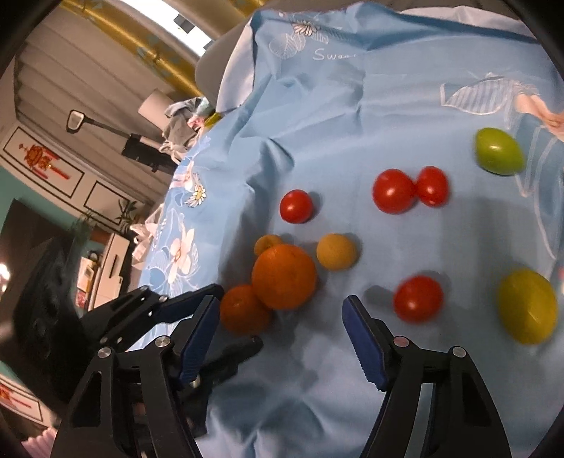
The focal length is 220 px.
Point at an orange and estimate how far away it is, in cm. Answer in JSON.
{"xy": [284, 276], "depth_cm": 13.6}
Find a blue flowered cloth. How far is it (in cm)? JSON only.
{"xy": [359, 91], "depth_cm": 19.0}
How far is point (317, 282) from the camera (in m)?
0.157
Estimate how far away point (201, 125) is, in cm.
58.6
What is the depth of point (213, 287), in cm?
15.7
